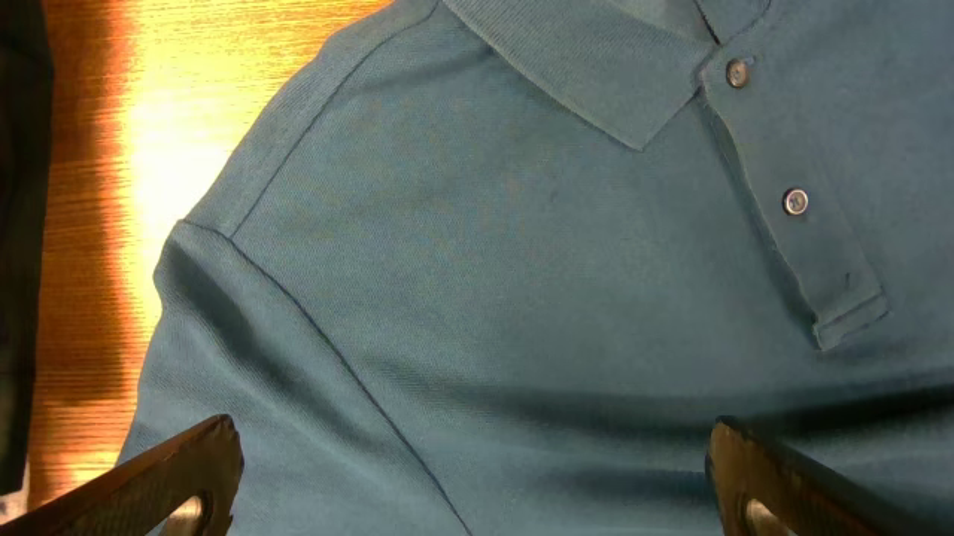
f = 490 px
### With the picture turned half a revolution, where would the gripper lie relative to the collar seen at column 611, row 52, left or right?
right

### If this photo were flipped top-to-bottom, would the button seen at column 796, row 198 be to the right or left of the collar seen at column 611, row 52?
right

